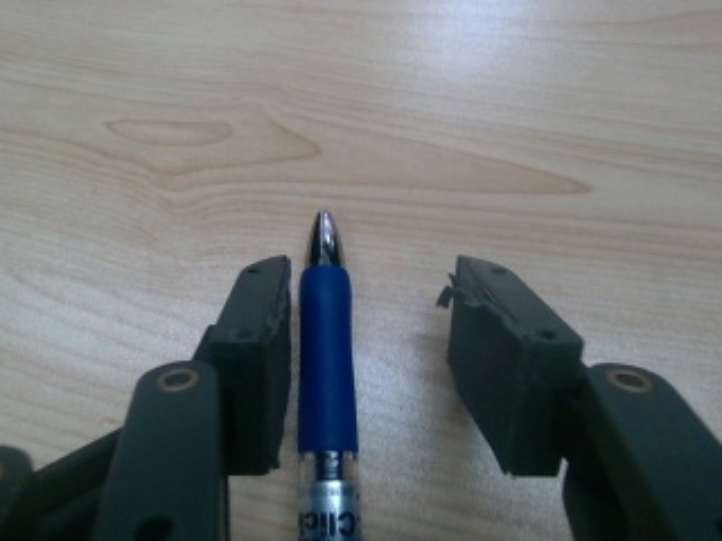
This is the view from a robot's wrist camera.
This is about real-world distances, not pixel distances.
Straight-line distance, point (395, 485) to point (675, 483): 5.8cm.
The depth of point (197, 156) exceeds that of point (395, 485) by 3.2cm.
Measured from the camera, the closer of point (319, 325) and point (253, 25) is point (319, 325).
